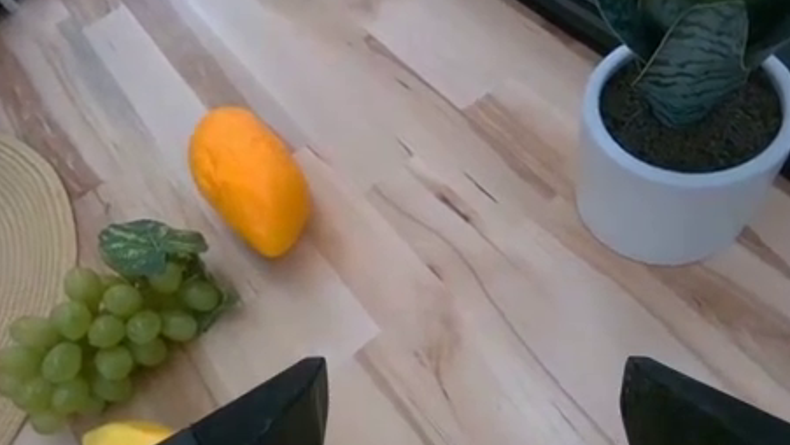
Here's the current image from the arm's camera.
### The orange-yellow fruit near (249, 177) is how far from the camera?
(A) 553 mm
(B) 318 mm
(B) 318 mm

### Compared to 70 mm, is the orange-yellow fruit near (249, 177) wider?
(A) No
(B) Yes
(A) No

